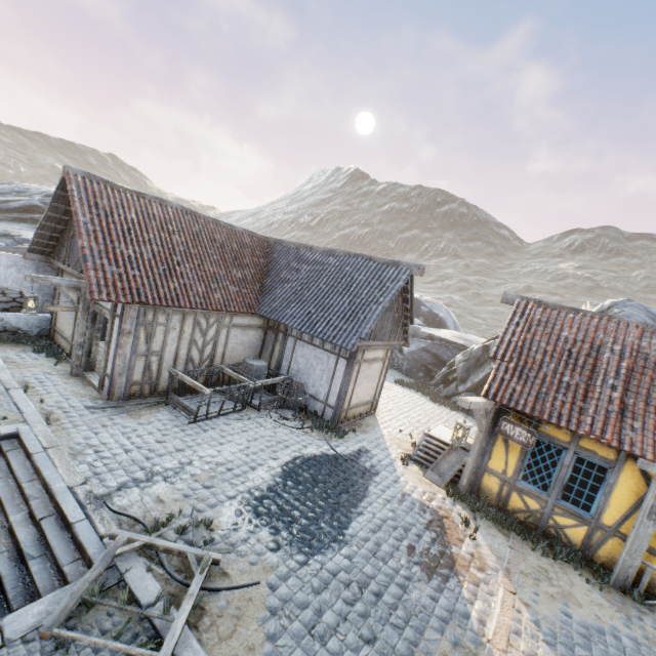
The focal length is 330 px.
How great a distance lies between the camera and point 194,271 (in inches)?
429

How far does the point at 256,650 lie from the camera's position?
167 inches

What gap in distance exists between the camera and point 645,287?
247ft

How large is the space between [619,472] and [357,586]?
6385 millimetres

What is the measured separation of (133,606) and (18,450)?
4714mm

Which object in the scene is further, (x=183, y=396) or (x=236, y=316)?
(x=236, y=316)

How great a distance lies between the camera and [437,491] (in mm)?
9047

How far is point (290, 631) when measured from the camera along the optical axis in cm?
457

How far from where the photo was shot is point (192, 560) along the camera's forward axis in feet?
16.6

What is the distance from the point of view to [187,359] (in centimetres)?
1062

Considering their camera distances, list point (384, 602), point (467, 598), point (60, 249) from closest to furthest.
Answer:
point (384, 602), point (467, 598), point (60, 249)

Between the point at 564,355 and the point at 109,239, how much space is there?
1276cm

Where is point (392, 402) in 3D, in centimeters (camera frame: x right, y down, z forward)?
(306, 355, 1567)

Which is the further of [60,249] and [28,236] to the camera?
[28,236]

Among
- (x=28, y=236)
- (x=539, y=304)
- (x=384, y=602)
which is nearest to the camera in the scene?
(x=384, y=602)

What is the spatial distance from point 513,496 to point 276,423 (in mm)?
6850

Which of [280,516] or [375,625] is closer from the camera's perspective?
[375,625]

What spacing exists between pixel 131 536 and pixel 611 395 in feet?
33.5

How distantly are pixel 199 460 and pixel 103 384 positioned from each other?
4135 mm

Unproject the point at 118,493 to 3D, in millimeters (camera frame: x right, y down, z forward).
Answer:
(-3939, 3111, 6164)

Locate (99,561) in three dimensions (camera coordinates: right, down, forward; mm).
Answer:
(-3243, 3316, 4664)

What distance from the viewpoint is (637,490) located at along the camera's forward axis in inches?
282

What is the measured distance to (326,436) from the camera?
1057 cm
